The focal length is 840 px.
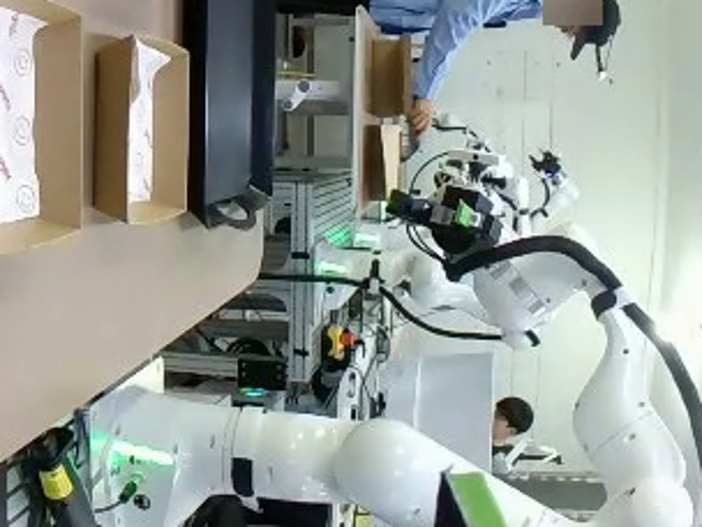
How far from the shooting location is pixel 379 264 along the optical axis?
284.7 centimetres

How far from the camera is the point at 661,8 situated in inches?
184.75

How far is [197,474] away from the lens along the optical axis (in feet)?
3.266

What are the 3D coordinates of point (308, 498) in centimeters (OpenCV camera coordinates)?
(-4.8, 29.2, 101.8)

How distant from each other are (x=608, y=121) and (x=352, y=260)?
267.8 centimetres

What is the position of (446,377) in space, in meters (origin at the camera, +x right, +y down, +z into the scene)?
(0.359, 0.421, 3.075)

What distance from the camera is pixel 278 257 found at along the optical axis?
2.602 metres

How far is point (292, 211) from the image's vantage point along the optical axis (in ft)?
8.663

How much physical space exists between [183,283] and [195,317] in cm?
5.5

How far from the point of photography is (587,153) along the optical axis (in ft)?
15.821

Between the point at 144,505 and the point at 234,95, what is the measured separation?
1.714 ft

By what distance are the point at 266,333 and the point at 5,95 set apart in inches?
87.20

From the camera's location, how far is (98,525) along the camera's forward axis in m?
0.889

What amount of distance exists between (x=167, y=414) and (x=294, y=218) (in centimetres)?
164.1

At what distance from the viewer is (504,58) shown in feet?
15.632

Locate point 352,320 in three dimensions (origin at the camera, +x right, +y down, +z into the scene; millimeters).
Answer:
(6, 190, 2811)

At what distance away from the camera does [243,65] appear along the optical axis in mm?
939

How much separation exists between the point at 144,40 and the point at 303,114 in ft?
8.505
